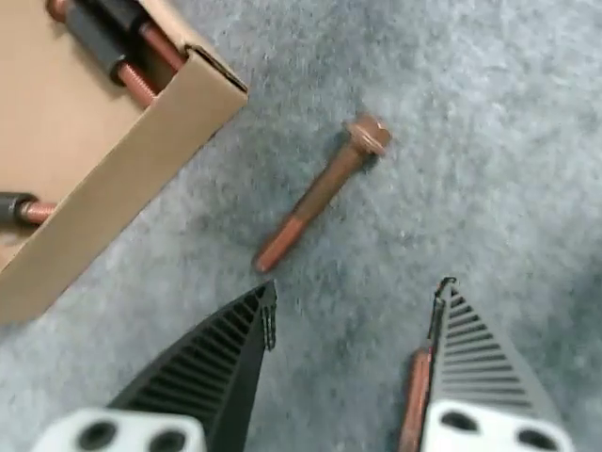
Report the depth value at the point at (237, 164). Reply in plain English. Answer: From the lens, the point at (237, 164) is about 183 millimetres away.
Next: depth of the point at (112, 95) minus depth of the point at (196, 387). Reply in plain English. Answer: The point at (112, 95) is farther from the camera than the point at (196, 387) by 108 millimetres.
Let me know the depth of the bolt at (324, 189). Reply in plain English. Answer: The depth of the bolt at (324, 189) is 166 millimetres.
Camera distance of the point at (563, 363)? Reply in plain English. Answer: In this image, the depth of the point at (563, 363) is roughly 152 millimetres.
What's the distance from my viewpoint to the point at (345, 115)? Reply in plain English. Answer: Looking through the camera, the point at (345, 115) is about 171 millimetres away.
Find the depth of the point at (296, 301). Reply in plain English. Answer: From the lens, the point at (296, 301) is about 176 millimetres away.
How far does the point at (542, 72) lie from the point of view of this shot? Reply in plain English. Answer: The range from the camera to the point at (542, 72) is 153 millimetres.
